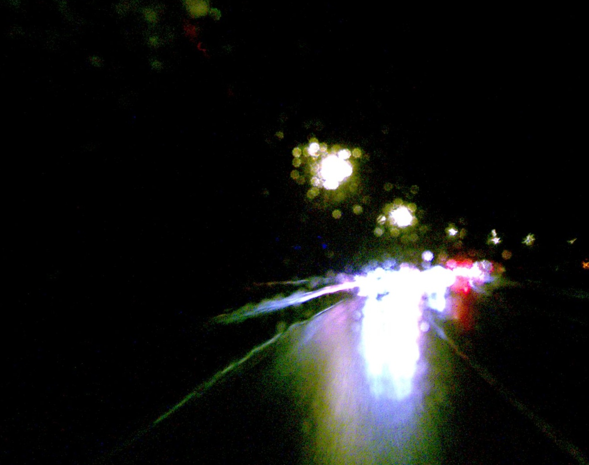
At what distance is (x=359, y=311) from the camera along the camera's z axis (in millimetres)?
16435

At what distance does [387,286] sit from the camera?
23580 millimetres

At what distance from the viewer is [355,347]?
28.9 ft

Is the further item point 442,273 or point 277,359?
point 442,273

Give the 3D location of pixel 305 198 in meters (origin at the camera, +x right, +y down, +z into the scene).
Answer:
(0.76, -2.43, 30.49)

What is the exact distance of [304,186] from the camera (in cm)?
3045

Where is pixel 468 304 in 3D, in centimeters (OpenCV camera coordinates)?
(725, 300, 1684)

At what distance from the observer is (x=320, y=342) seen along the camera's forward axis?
967cm

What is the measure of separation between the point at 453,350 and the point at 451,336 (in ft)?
5.32

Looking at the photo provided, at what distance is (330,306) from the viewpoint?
1818 cm

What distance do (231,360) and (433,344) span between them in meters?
4.19

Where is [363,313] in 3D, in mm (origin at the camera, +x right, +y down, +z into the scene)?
(2527, 2985, 15313)

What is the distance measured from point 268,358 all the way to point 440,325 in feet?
18.1

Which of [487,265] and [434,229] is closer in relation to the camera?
[434,229]

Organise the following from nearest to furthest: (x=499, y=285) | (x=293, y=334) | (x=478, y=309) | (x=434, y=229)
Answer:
(x=434, y=229), (x=293, y=334), (x=478, y=309), (x=499, y=285)

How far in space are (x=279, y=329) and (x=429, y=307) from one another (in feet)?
24.8

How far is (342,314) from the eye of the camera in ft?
50.5

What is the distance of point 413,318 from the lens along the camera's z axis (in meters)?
13.1

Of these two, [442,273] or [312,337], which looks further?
[442,273]

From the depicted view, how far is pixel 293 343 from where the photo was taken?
965 centimetres

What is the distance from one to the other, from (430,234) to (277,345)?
308 inches

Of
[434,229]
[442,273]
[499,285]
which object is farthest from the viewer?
[442,273]

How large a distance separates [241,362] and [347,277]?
31.6 meters
